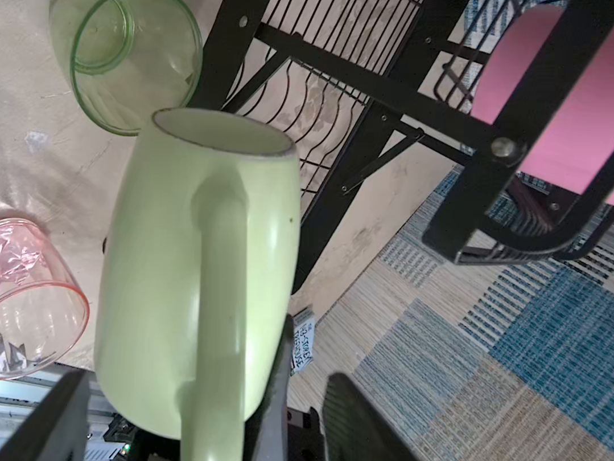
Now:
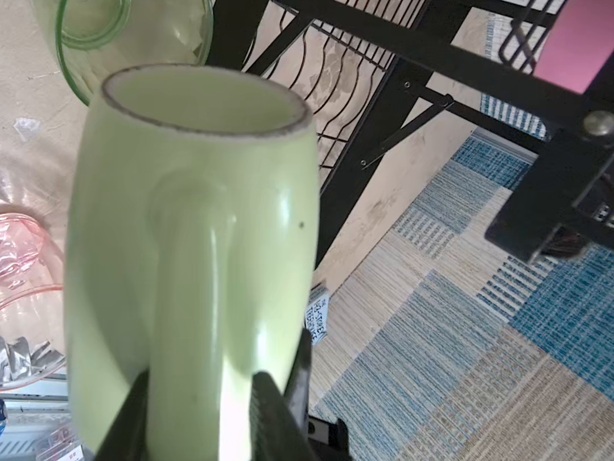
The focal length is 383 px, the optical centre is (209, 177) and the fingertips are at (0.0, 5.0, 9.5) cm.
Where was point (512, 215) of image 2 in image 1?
[441, 221]
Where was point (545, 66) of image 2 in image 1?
[477, 101]
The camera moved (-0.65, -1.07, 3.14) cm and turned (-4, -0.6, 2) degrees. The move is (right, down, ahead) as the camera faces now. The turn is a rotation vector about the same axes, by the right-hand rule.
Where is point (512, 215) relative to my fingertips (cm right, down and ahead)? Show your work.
In image 1: (441, 221)
Lens distortion: small
Without the rotation = (441, 221) rotated by (4, 0.6, -2) degrees = (446, 186)
Shift in x = 446 - 512 = -66 px
Pixels from centre = 446 - 209 = 237 px
Depth = (focal length * move right - pixels from centre * move ahead) / shift = (383 * (-0.65) - 237 * 3.14) / (-66) = (-248.95 - 744.18) / (-66) = -993.13 / (-66) = 15.0 cm
Right of the camera: about 12.0 cm
Down from the camera: about 1.4 cm
Offset = (right, down, depth) - fingertips = (12.0, 1.4, 15.0) - (0.0, 5.0, 9.5) = (12.0, -3.6, 5.5) cm
Would closing now pinch that exact spot? no
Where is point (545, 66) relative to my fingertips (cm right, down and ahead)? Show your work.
In image 1: (477, 101)
Lens distortion: small
Without the rotation = (477, 101) rotated by (4, 0.6, -2) degrees = (484, 62)
Shift in x = 484 - 545 = -61 px
Pixels from centre = 484 - 209 = 275 px
Depth = (focal length * move right - pixels from centre * move ahead) / shift = (383 * (-0.65) - 275 * 3.14) / (-61) = (-248.95 - 863.5) / (-61) = -1112.45 / (-61) = 18.2 cm
Right of the camera: about 16.1 cm
Down from the camera: about -5.0 cm
Offset = (right, down, depth) - fingertips = (16.1, -5.0, 18.2) - (0.0, 5.0, 9.5) = (16.1, -10.0, 8.7) cm
Would closing now pinch that exact spot? no
